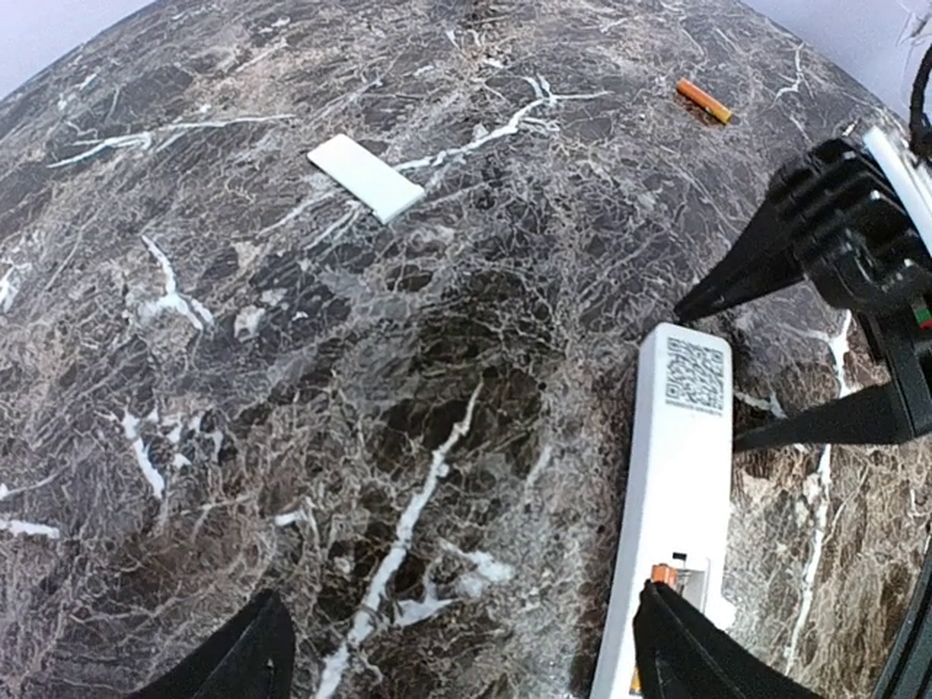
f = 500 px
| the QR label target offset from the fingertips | right by 88 mm, up by 12 mm and forward by 95 mm |
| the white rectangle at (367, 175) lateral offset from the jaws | left by 45 mm |
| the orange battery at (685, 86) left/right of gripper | right |
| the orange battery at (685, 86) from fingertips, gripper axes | right by 156 mm, up by 138 mm and forward by 274 mm |
